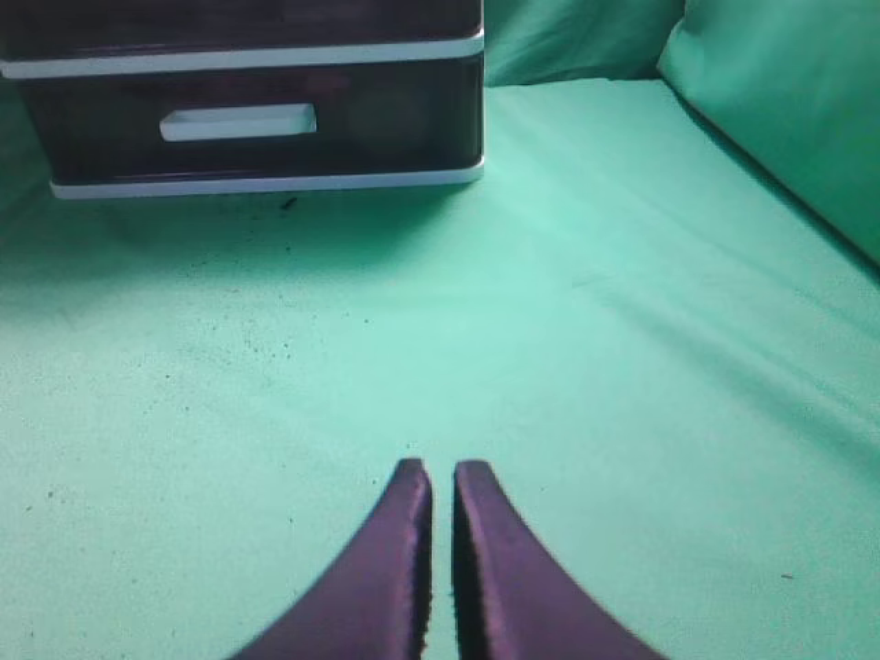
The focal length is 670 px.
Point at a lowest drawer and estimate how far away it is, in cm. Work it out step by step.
Position in the image: (249, 125)
Edge pixels: (42, 139), (481, 114)
Size in pixels = sqrt((481 - 42)^2 + (139 - 114)^2) = 440 px
Physical size: about 31.4 cm
Distance from the camera = focal length * physical size / size in pixels = 670 * 31.4 / 440 = 47.8 cm
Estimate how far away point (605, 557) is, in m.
0.255
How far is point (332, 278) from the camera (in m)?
0.411
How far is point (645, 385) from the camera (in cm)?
32.3
